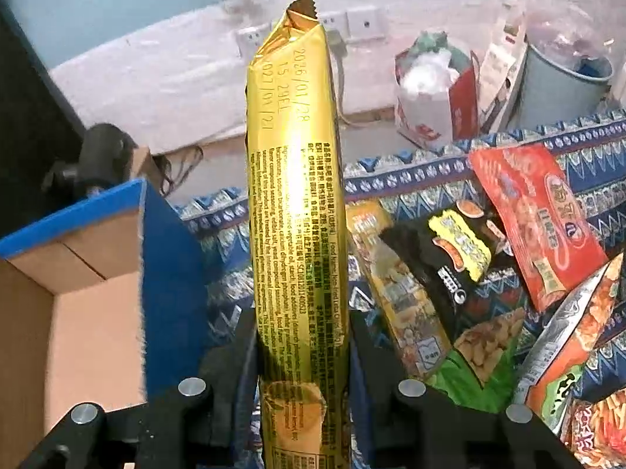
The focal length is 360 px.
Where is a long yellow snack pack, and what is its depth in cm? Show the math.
Position in the image: (295, 194)
Edge pixels: (255, 296), (346, 290)
Apparent size = √((346 − 255)² + (296 − 290)²) = 91 px
Physical size ≈ 2.7 cm
Depth = focal length × physical size ÷ apparent size = 360 × 2.7 ÷ 91 = 10.7 cm
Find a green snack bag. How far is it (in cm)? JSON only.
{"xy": [478, 377], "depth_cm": 18.8}
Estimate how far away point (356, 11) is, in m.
0.693
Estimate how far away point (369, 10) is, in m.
0.689
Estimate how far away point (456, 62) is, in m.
0.653
